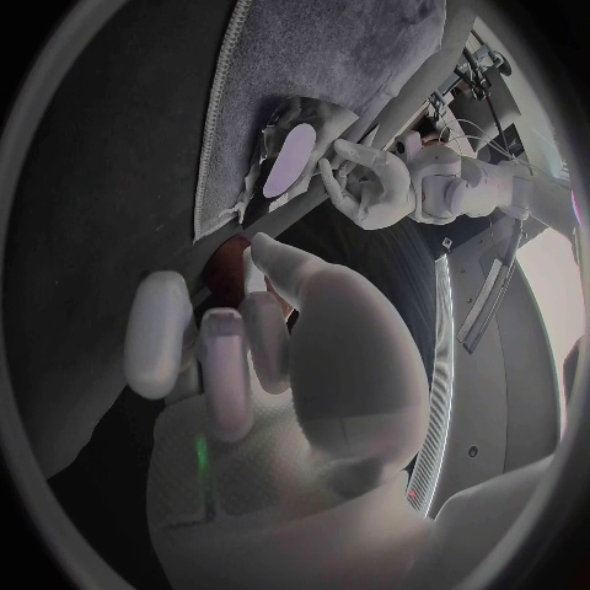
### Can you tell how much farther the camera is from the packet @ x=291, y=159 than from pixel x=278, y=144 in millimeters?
32

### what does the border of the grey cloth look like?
it has a line of pale stitching running along it.

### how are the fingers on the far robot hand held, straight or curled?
curled, but not in a fist

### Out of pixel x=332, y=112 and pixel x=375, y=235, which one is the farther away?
pixel x=375, y=235

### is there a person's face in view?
no, none in view

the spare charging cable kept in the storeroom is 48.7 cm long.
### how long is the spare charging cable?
the spare charging cable is 48.7 cm long.

